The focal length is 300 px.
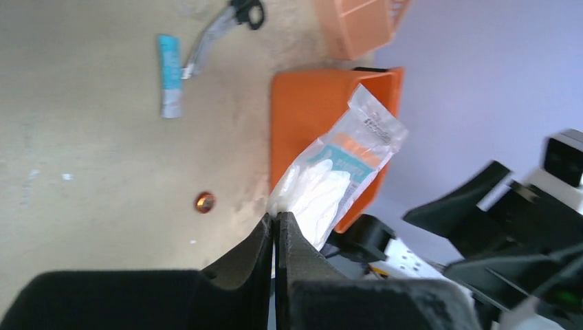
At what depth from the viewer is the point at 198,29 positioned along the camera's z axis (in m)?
0.300

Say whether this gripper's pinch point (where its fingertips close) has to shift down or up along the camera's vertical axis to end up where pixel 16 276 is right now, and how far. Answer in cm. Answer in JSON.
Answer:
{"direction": "down", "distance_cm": 5.9}

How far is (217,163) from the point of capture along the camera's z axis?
1.207ft

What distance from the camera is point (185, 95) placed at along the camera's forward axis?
12.11 inches

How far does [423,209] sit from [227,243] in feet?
0.868

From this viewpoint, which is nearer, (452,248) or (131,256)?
(131,256)

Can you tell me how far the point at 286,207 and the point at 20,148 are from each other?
20.7cm

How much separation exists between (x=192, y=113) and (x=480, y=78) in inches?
22.96

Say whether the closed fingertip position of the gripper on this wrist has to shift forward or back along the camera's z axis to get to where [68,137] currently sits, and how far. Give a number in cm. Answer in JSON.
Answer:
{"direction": "forward", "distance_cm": 8.3}

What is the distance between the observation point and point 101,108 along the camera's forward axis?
245 millimetres

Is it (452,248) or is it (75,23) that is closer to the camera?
(75,23)

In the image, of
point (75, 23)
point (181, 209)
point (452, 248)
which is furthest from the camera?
point (452, 248)

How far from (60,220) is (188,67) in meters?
0.179

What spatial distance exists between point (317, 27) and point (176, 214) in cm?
35.1

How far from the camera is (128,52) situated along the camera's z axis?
0.825ft

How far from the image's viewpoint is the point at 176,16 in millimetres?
278

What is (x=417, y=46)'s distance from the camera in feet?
2.140

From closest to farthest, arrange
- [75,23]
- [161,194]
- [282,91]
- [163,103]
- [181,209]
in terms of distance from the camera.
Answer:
[75,23] < [163,103] < [161,194] < [181,209] < [282,91]

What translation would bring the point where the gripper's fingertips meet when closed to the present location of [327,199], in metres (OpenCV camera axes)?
(0.024, -0.009, 0.003)

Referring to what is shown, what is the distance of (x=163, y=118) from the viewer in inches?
11.56

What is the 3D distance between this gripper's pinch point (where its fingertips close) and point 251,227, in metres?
0.323

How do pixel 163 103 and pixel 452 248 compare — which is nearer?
pixel 163 103

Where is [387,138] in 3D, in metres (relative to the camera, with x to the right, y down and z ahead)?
(0.047, -0.015, 0.152)

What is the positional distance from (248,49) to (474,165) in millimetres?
579

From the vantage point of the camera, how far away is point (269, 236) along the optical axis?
111 millimetres

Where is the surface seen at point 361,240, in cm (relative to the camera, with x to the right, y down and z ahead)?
(11.8, 13.1, 52.8)

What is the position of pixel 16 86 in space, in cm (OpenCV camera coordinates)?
(-19.1, -5.6, 20.0)
